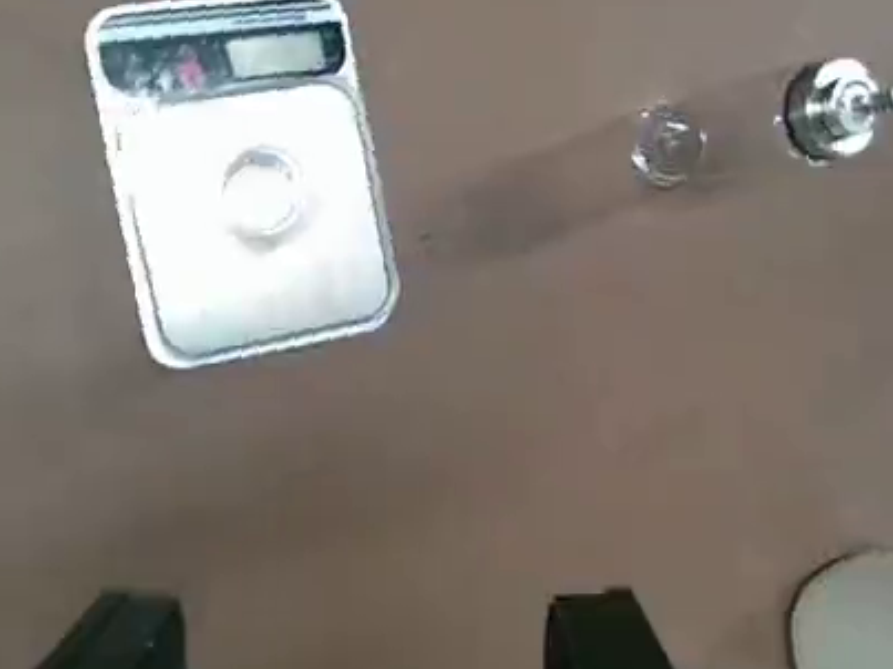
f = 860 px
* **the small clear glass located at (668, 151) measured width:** 0.046 m
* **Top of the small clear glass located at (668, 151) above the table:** 0.033 m
